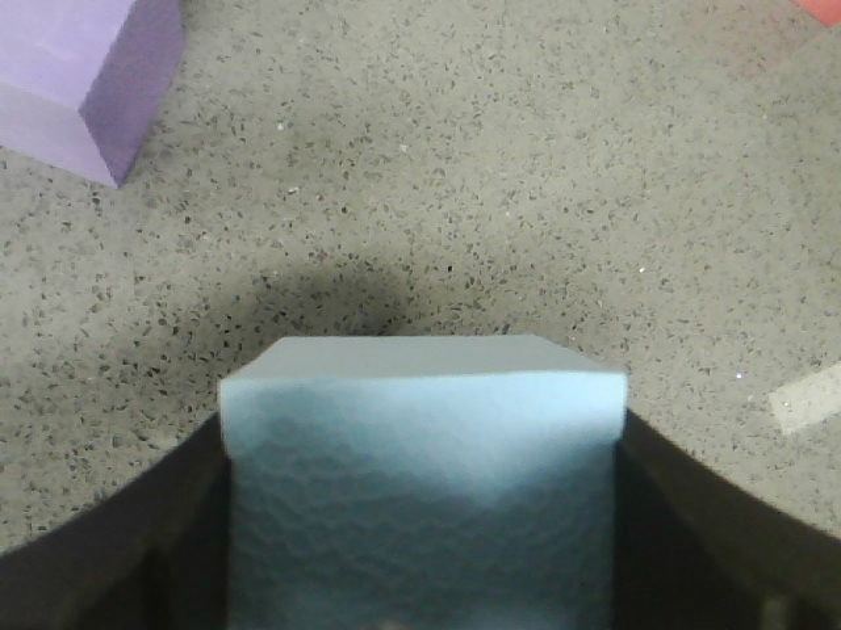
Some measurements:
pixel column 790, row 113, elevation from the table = 0.000 m
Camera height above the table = 0.229 m
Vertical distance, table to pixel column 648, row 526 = 0.152 m
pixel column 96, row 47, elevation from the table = 0.060 m
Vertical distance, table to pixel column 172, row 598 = 0.147 m
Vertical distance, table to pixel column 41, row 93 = 0.060 m
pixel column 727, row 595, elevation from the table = 0.169 m
